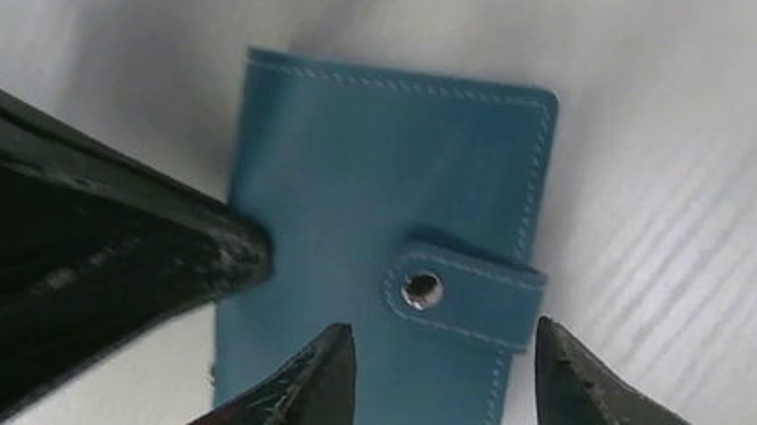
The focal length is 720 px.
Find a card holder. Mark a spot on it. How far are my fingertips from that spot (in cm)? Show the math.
Where the fingertips would meet: pixel (445, 338), depth ≈ 14.9 cm
Card holder: pixel (393, 184), depth ≈ 17.6 cm
Forward = object depth - fingertip depth = 17.6 - 14.9 = 2.7 cm
Right of the fingertips ≈ -1.4 cm
Down from the fingertips ≈ -3.4 cm
Total distance = √(forward² + right² + down²) = √(2.7² + (-1.4)² + (-3.4)²) = 4.6 cm
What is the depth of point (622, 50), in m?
0.183
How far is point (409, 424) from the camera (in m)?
0.189
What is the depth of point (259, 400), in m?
0.100
